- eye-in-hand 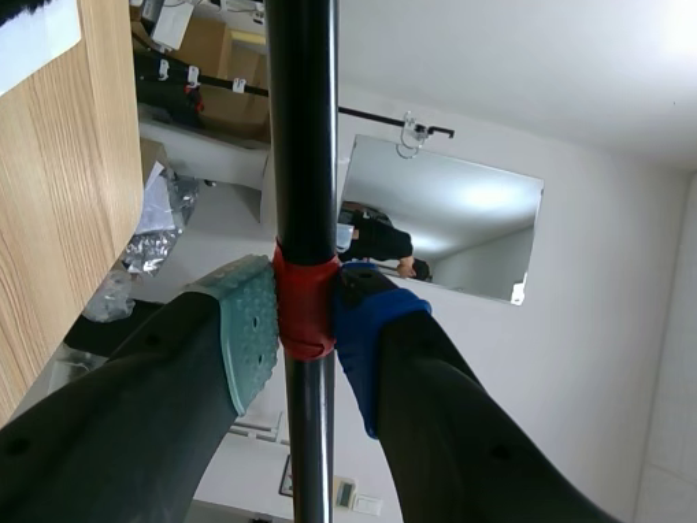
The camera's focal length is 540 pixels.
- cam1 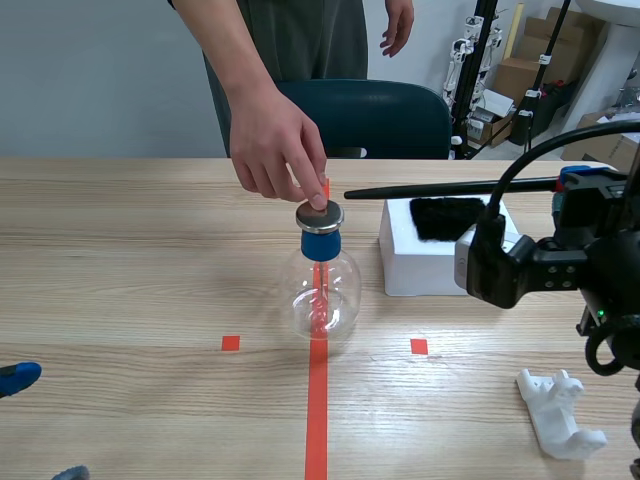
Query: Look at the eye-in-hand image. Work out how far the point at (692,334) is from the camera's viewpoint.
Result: 2.44 m
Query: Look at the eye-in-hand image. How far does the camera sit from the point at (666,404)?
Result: 2.51 m
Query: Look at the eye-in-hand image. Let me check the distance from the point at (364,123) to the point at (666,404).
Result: 2.00 m
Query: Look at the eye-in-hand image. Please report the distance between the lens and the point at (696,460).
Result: 2.25 m
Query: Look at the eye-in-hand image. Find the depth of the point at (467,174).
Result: 2.71 m
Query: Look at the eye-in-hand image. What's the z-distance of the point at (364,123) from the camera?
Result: 2.70 m
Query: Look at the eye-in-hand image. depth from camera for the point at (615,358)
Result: 2.63 m
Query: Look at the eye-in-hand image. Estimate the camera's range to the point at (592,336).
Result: 2.64 m
